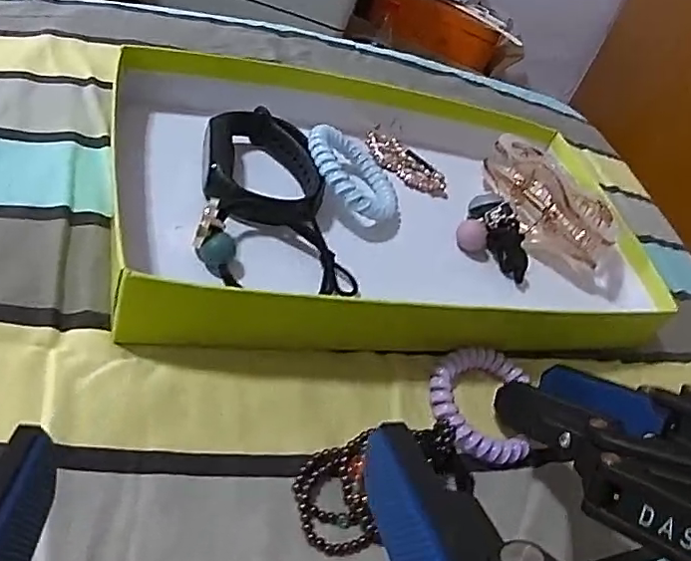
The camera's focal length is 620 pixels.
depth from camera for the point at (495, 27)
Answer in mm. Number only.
1243
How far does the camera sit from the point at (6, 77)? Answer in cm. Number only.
26.4
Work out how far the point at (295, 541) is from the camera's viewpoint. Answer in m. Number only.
0.173
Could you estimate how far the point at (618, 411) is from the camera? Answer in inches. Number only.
9.1
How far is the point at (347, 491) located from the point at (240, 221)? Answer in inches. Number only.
4.7
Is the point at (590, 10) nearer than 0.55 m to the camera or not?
No
